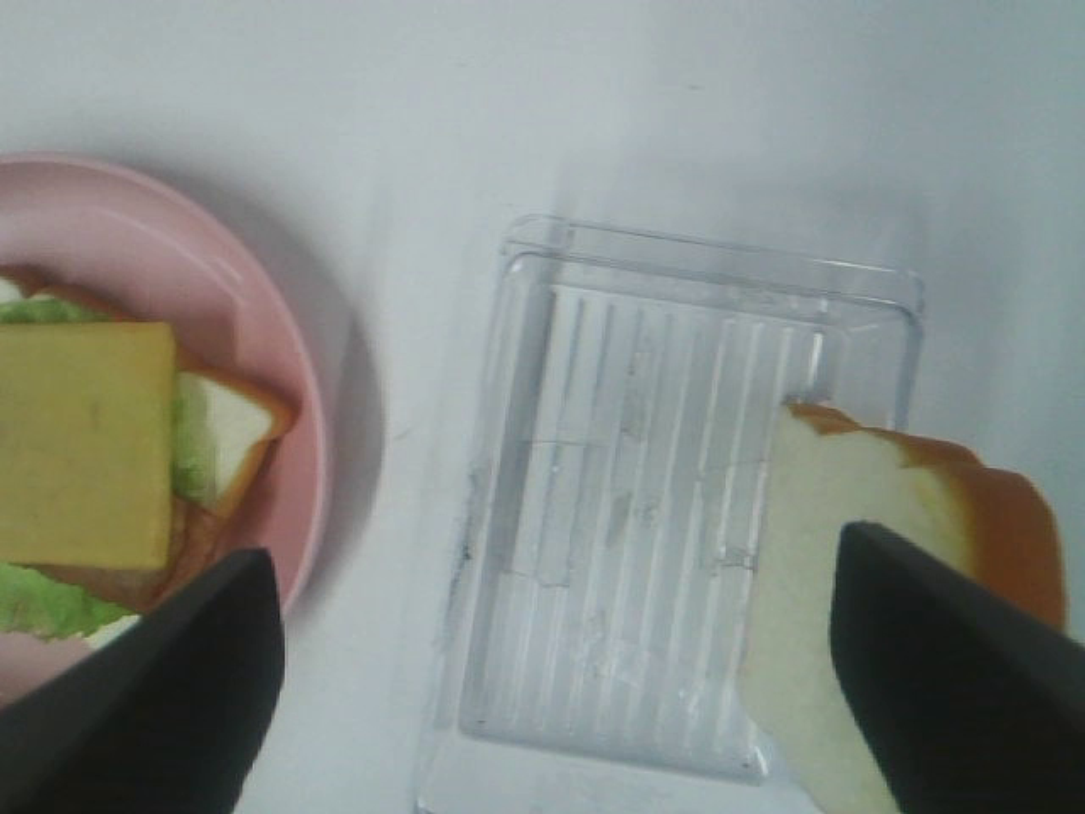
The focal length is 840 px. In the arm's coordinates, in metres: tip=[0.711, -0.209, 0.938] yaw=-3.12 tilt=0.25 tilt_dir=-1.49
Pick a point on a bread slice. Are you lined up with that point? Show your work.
Bread slice: at (811, 574)
Going straight down, the gripper lands at: (538, 401)
Error right in the picture: about 0.083 m
Error up in the picture: about -0.044 m
Picture right, in the arm's axes = (cos(yaw), sin(yaw)) = (cos(-3.12), sin(-3.12)) = (-1.000, -0.022)
Picture up, in the arm's axes = (-sin(yaw), cos(yaw)) = (0.022, -1.000)
Move = error right * picture right + error up * picture up = 0.083 * (-1.000, -0.022) + (-0.044) * (0.022, -1.000) = (-0.084, 0.042) m
New position = tip + move = (0.711, -0.209) + (-0.084, 0.042) = (0.627, -0.167) m
Distance to move = sqrt((-0.084)^2 + 0.042^2) = 0.094 m
Lined up (within 0.02 m)? 0.094 >= 0.02, so no
